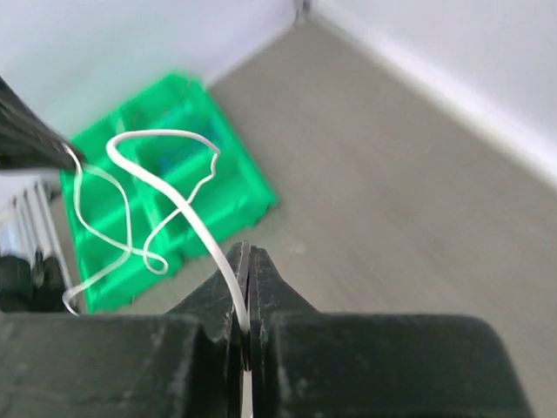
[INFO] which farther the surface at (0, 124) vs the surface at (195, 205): surface at (195, 205)
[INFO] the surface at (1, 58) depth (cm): 62.3
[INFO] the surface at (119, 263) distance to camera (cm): 65.6
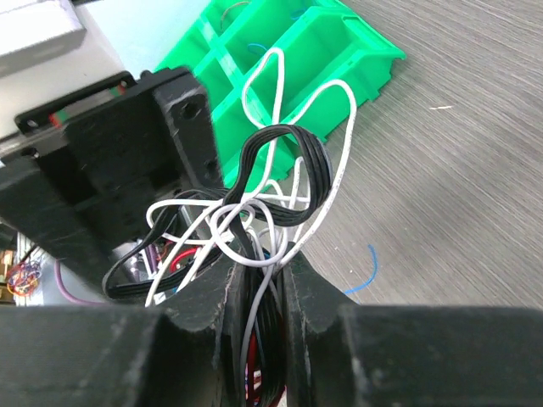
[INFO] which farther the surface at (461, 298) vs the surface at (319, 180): surface at (461, 298)
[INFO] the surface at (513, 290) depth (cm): 32.6
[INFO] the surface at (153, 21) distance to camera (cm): 69.9
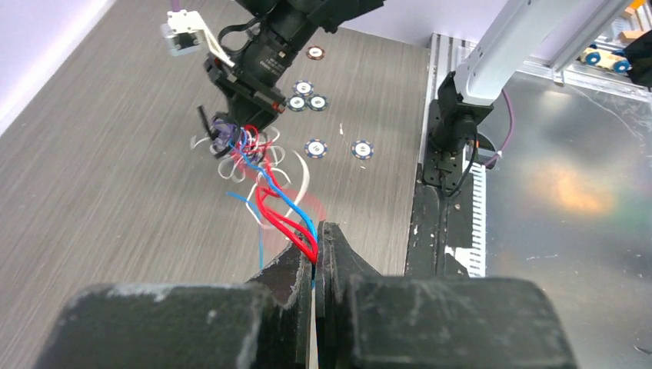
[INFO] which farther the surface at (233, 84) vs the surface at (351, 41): surface at (351, 41)
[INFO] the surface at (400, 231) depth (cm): 55.2
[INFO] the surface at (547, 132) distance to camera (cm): 68.1
